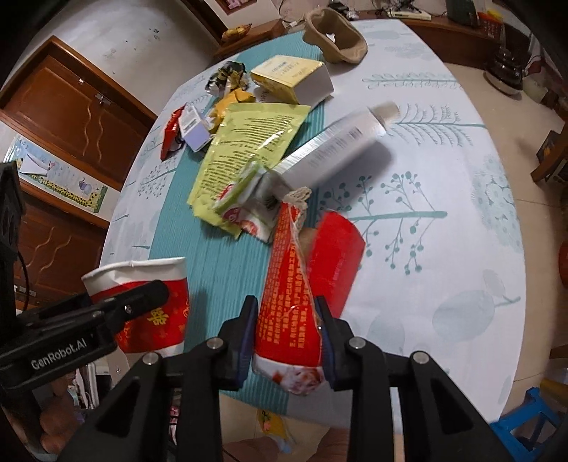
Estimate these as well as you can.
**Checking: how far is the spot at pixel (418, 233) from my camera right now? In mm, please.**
About 136 mm.

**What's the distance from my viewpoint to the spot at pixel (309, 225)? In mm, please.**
173 mm or so.

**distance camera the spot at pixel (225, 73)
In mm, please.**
About 261 mm.

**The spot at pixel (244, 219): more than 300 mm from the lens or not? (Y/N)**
N

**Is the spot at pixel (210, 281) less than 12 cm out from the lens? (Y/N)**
N

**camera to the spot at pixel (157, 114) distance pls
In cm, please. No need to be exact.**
Estimated at 175 cm.

